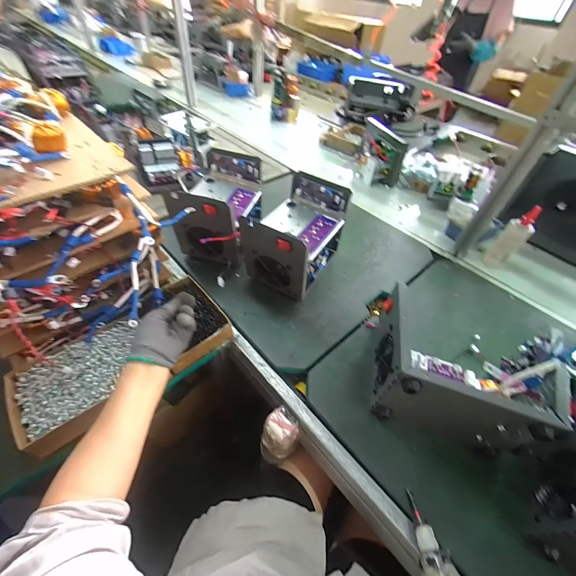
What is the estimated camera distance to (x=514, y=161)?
587mm

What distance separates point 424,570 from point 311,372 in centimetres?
29.1

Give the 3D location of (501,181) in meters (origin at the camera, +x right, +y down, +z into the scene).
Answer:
(0.479, -0.239, 0.623)

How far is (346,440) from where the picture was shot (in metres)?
0.466

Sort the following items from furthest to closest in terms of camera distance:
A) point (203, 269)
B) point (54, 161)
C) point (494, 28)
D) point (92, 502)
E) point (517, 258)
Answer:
1. point (494, 28)
2. point (517, 258)
3. point (203, 269)
4. point (54, 161)
5. point (92, 502)

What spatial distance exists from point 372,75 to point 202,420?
1935mm

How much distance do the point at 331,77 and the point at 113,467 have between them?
8.103 ft

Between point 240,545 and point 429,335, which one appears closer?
point 240,545

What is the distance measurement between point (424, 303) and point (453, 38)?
2.035m

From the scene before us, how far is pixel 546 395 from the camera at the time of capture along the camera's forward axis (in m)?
0.381

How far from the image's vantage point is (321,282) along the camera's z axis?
2.243 feet

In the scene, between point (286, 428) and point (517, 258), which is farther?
point (517, 258)

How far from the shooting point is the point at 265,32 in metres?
1.417

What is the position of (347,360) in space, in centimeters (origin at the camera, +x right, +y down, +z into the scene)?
(11.3, 13.9, 53.1)

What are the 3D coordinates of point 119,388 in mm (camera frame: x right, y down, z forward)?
(-230, 138, 380)

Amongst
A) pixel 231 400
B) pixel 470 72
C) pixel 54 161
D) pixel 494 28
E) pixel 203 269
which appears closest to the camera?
pixel 54 161

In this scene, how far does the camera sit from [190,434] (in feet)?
3.356

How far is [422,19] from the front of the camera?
1.686 metres

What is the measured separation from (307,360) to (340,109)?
1.501 meters

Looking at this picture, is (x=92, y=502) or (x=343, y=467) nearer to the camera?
(x=92, y=502)

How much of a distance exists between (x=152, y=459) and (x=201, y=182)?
3.007ft

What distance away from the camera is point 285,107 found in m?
1.362

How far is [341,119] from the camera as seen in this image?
4.777 ft
